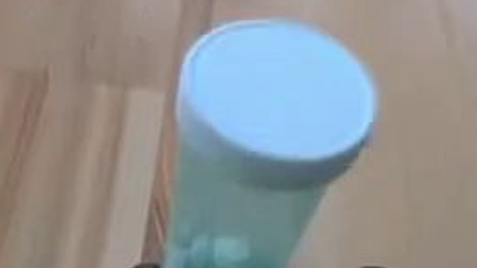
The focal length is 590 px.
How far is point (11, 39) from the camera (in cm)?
16.3
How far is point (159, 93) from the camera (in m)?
0.16
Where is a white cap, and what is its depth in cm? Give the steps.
Position in the image: (278, 99)
Opposite edges: (178, 104), (375, 104)
Apparent span = 375 - 178 = 197 px
Real span ≈ 2.6 cm
Distance = focal length · real span / apparent span = 590 · 2.6 / 197 = 7.8 cm
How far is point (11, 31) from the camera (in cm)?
16.5
